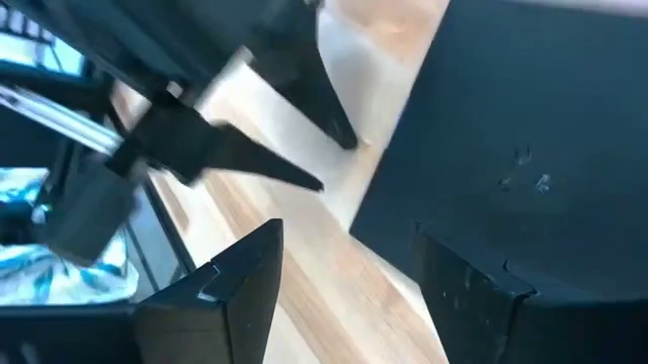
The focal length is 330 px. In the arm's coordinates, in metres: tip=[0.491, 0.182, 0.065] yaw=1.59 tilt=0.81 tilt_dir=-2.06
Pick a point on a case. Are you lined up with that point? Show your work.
Case: pixel (506, 152)
Where the gripper would land if lowered straight down: (435, 222)
Offset right in the image ≈ 0.030 m
Offset up in the image ≈ 0.031 m
Image right, in the arm's axes = (cos(yaw), sin(yaw)) = (cos(1.59), sin(1.59)) = (-0.019, 1.000)
Image up, in the arm's axes = (-sin(yaw), cos(yaw)) = (-1.000, -0.019)
Move = offset right · image right + offset up · image up = 0.030 · (-0.019, 1.000) + 0.031 · (-1.000, -0.019) = (-0.032, 0.029) m
New position = tip + move = (0.491, 0.182) + (-0.032, 0.029) = (0.459, 0.211) m
Length of the move = √((-0.032)² + 0.029²) = 0.043 m
Lined up (within 0.02 m)? 0.043 ≥ 0.02, so no
